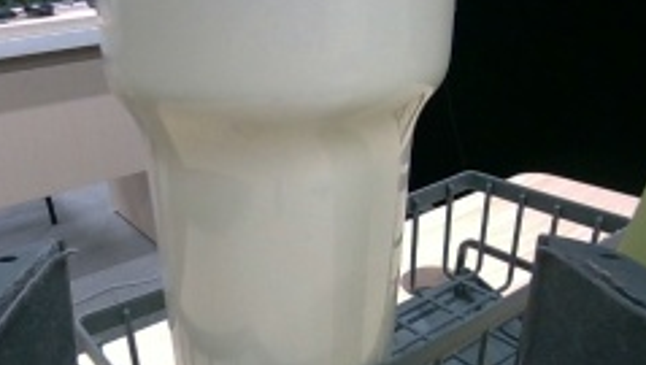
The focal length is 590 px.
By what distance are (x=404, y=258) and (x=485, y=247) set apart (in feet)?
0.392

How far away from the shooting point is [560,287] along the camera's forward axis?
9.3 cm

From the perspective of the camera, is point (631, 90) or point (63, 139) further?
point (63, 139)

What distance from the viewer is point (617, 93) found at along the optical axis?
0.996 meters

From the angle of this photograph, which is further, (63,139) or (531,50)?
(63,139)

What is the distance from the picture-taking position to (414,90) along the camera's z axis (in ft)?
0.482

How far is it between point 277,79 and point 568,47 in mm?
1025

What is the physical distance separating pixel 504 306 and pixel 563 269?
0.135m

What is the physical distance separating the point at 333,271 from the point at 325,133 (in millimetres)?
41

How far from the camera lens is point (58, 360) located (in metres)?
0.088

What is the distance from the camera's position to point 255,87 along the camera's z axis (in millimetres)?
131

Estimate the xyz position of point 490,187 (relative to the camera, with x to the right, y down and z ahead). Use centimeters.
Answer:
(8.9, 0.4, 33.0)

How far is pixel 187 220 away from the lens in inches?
6.12

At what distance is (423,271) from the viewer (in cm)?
44.4

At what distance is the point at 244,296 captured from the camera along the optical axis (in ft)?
0.523

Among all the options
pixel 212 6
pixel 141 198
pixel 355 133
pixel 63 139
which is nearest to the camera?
pixel 212 6

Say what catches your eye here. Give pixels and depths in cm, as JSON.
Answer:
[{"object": "white tumbler", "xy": [277, 171], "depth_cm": 14.5}]

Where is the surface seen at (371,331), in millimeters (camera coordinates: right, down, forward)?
(15, 46, 181)
